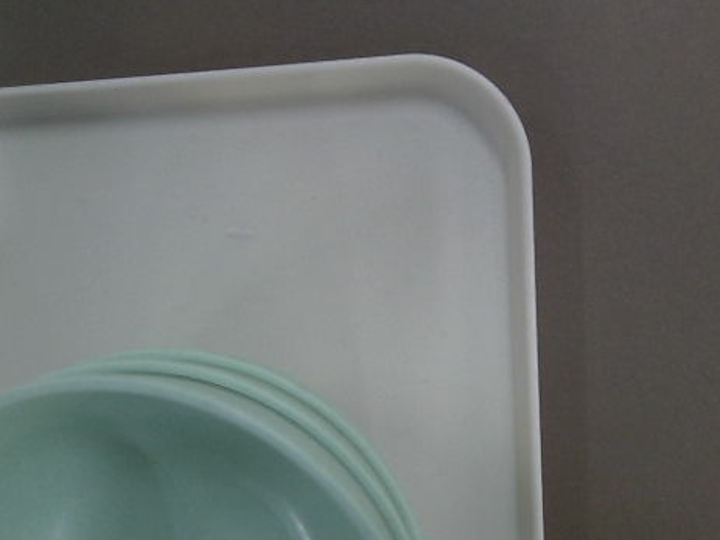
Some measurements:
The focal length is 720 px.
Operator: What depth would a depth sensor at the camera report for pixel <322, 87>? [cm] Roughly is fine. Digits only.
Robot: 22
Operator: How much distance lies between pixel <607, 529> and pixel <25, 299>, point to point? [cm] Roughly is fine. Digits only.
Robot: 20
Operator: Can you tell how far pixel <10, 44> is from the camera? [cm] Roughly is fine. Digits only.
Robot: 24
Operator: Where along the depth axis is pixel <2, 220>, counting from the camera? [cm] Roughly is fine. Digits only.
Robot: 24
